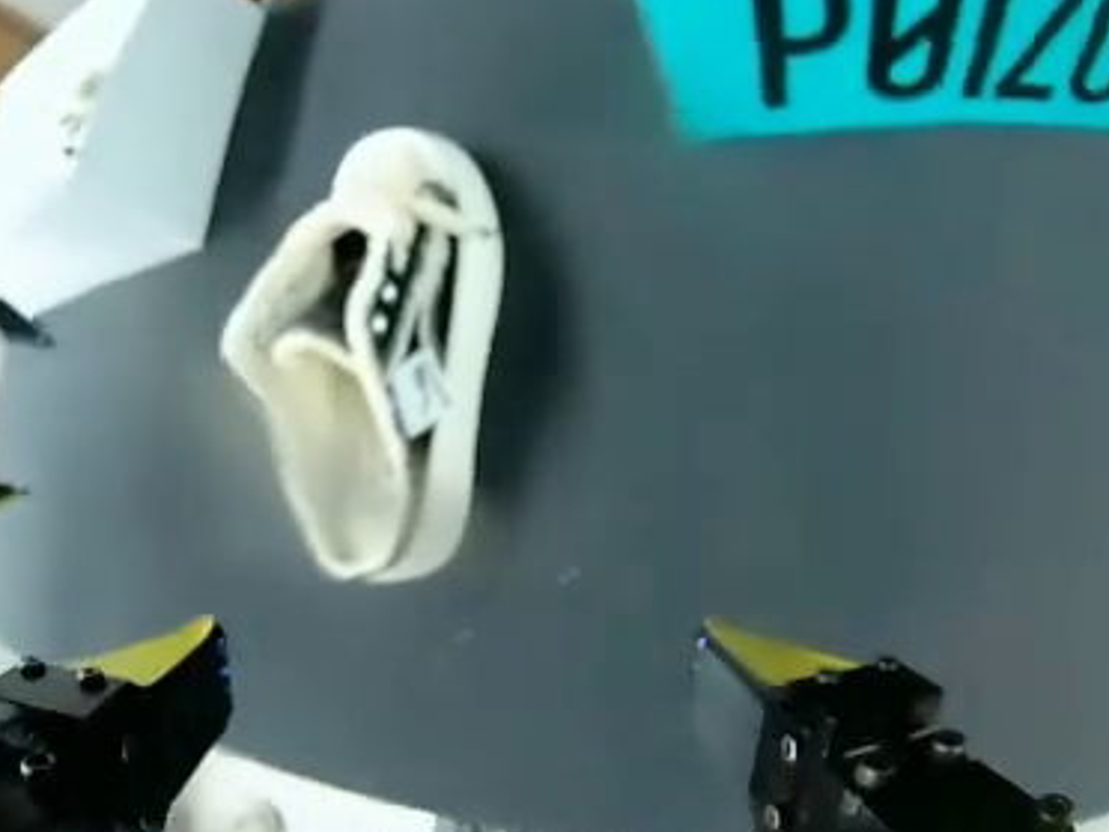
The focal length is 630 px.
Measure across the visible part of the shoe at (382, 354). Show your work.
Physical size ≈ 13.5 cm
Endpoints: (225, 333), (485, 369)
Apparent size = √((485 - 225)² + (369 - 333)²) = 262 px
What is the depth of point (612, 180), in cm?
33.5
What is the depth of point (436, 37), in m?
0.42
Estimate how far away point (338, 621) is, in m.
0.35
